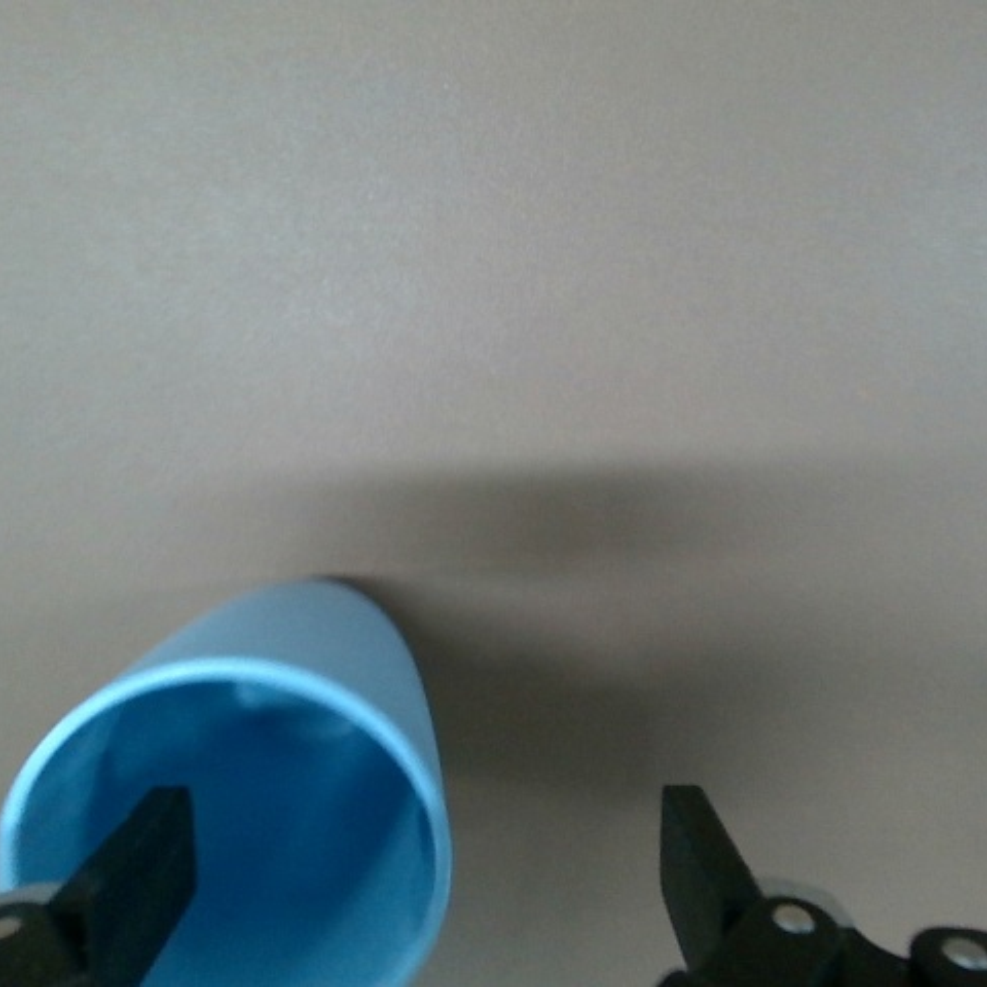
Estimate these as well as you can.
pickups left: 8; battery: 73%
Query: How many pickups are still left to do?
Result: There are 8 pickups left.
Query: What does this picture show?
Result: A blue cup stands on a plain grey surface, with black gripper fingers reaching in from the bottom of the view.
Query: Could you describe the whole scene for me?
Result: An open blue cup sits at the lower left on a smooth, greyish surface, casting soft shadows to its right. Two black gripper fingers come in from the bottom corners, and the left one overlaps the cup's opening. The rest of the surface is bare.
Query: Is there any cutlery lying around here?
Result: No, none in view.
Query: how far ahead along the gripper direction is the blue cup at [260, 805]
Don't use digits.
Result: Thirty-nine millimetres.
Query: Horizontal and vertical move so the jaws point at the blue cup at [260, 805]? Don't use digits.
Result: Forty-six millimetres to the left, then nineteen millimetres down.
